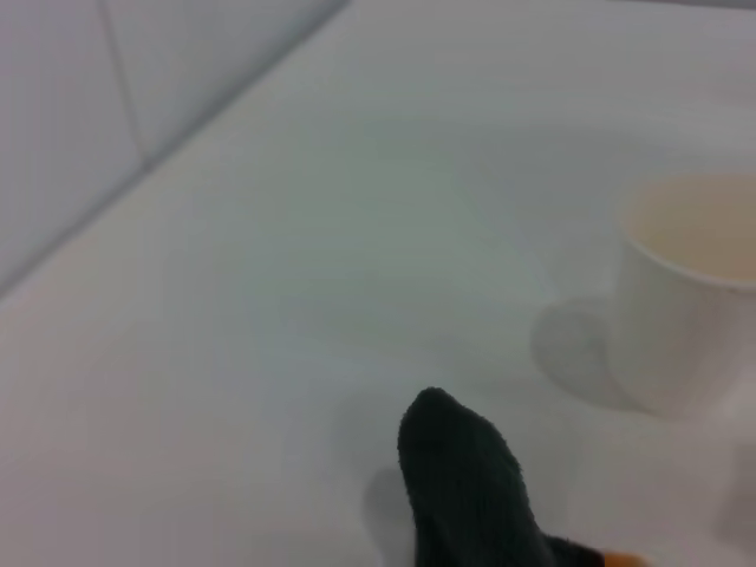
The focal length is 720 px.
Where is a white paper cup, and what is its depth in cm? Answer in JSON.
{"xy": [683, 318], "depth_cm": 24.8}
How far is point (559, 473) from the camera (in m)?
0.272
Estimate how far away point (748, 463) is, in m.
0.273
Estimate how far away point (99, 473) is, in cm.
27.9
